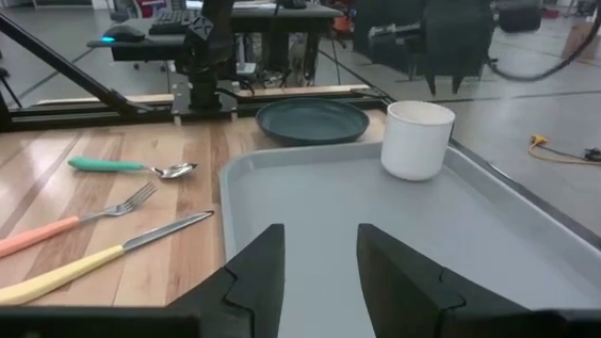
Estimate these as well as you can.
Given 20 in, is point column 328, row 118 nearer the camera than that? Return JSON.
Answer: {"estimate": false}
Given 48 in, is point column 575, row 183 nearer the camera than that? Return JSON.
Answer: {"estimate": false}
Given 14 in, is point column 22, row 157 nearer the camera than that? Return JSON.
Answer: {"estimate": false}
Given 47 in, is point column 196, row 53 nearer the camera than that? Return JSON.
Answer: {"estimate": true}
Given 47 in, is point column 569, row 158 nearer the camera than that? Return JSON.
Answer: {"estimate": false}
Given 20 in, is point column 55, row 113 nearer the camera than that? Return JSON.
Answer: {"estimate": false}
